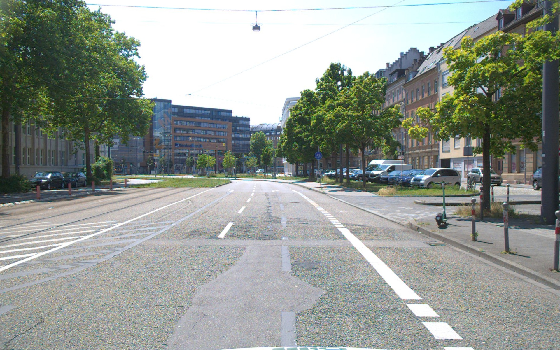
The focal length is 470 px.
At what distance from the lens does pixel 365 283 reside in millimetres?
6432

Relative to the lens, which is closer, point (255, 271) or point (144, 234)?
point (255, 271)

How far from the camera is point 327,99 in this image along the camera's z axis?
41.6m

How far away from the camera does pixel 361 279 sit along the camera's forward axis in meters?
6.84

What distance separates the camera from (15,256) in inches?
321

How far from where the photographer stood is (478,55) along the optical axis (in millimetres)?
14921

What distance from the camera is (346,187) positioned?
119 feet

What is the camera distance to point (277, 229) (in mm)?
12209

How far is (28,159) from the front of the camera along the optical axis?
57.1 meters

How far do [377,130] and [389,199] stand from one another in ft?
43.3

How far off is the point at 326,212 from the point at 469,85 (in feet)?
21.0

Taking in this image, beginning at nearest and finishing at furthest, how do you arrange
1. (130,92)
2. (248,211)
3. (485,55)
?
1. (485,55)
2. (248,211)
3. (130,92)

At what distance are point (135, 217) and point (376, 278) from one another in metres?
10.0

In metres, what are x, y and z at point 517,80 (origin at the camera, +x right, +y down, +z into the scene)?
(7.64, -2.88, 15.47)

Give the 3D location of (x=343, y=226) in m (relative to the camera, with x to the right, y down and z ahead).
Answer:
(1.62, 1.43, 13.09)

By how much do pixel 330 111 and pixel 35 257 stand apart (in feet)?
103

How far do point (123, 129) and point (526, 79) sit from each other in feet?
166

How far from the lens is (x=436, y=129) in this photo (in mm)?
15426

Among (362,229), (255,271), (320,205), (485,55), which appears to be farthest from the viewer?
(320,205)

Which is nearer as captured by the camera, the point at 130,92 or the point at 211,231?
the point at 211,231

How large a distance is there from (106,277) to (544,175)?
11.3 meters

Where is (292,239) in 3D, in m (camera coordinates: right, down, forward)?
(0.18, 1.44, 10.57)

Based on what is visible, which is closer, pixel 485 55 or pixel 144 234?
pixel 144 234
